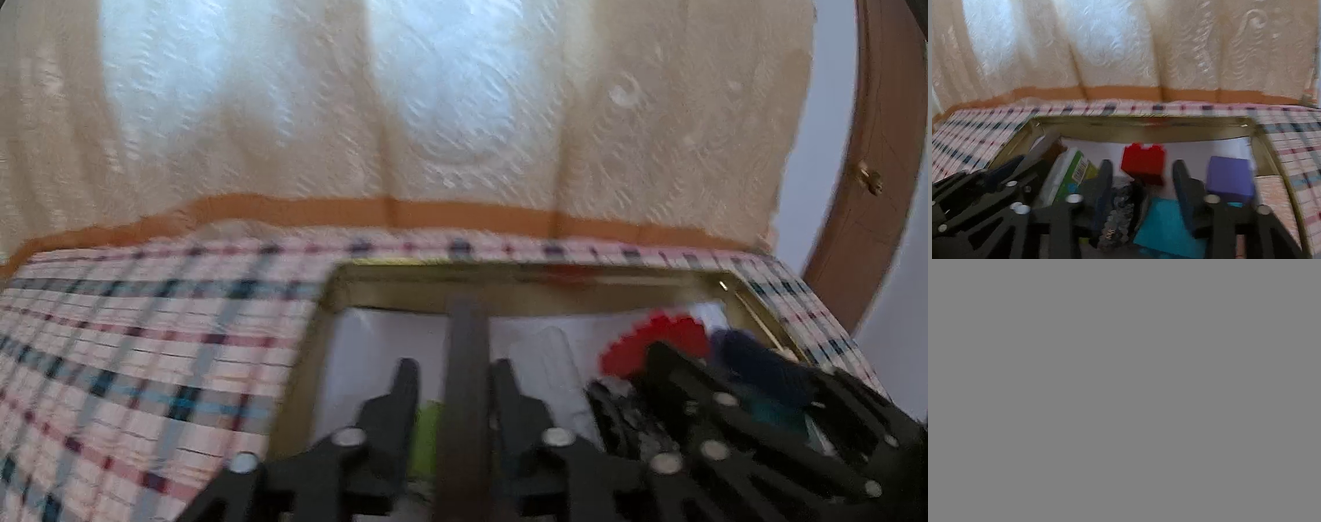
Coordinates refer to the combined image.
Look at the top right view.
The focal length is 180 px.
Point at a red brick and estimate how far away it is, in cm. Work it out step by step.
Location: (1144, 162)
Edge pixels: (1121, 162), (1165, 165)
Size in the image = √((1165 - 1121)² + (165 - 162)²) = 44 px
True size ≈ 2.9 cm
Depth = focal length · true size / size in the image = 180 · 2.9 / 44 = 11.9 cm
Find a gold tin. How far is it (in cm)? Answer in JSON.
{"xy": [1139, 121], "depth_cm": 20.6}
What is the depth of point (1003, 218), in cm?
5.3
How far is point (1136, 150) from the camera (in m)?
0.118
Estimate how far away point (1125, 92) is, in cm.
31.7
